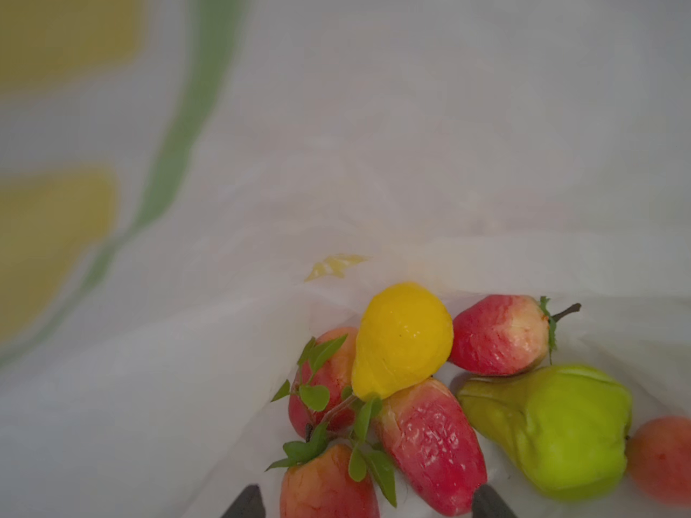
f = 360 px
Between the green fruit near (556,413) and the image centre, which has the smaller pixel x-coordinate, the object or the centre?

the centre

Would pulling the red strawberry near (327,505) toward the green fruit near (556,413) mean dragging it to the left in the image?

no

If the photo were a map with north at the top, would the green fruit near (556,413) be south of the red strawberry near (327,505)?

no

If objects in the photo were listed from top to bottom, which of the yellow fruit near (388,372) or the red strawberry near (327,505) would come earlier?

the yellow fruit

